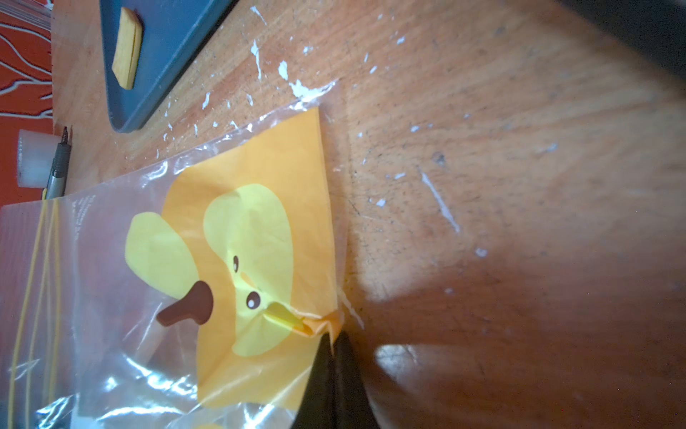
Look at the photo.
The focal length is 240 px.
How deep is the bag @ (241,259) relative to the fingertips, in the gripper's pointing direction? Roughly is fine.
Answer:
~4 cm
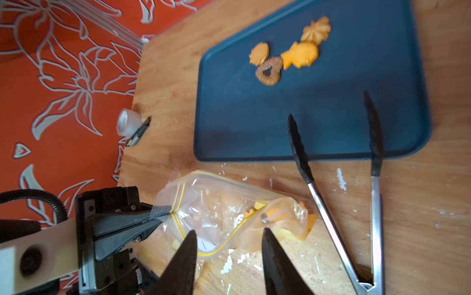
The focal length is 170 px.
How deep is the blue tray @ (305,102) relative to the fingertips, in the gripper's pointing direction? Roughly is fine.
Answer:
~21 cm
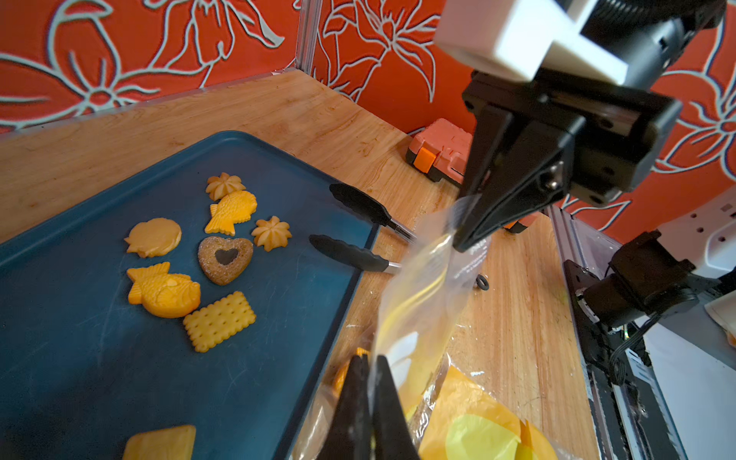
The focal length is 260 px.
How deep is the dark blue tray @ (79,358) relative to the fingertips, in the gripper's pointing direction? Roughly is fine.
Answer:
~6 cm
